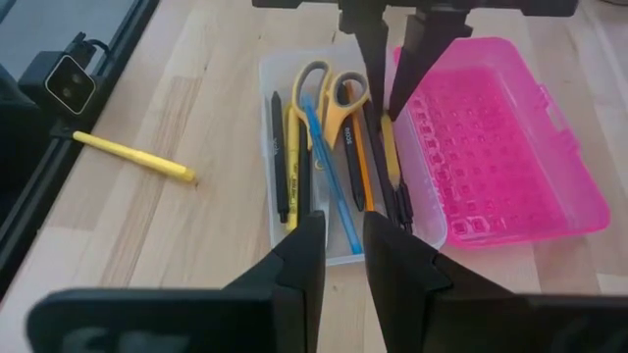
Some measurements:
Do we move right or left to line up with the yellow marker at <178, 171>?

Should be left.

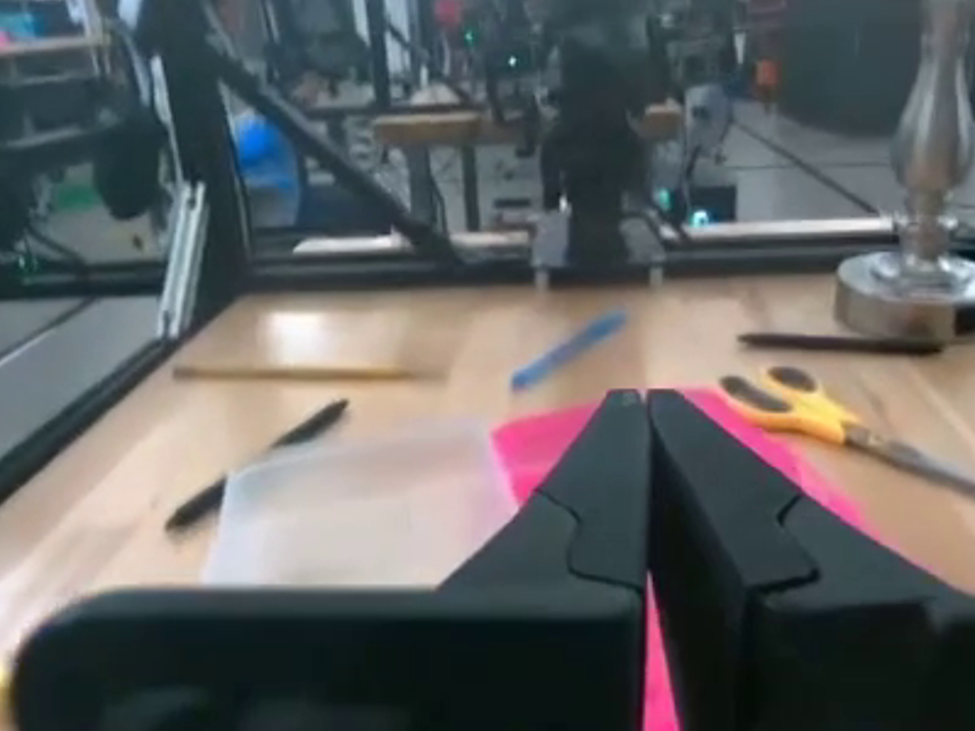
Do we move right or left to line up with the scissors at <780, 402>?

Should be right.

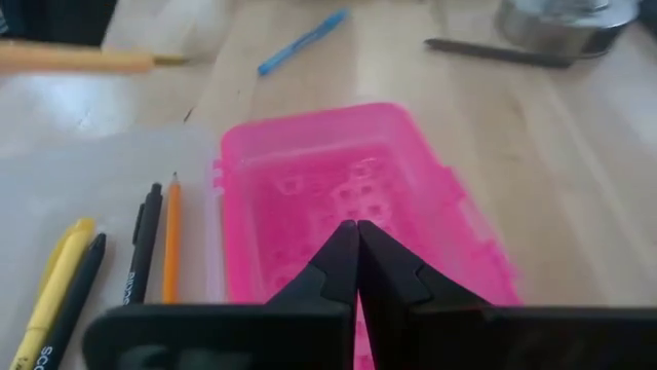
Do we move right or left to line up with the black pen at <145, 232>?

Should be left.

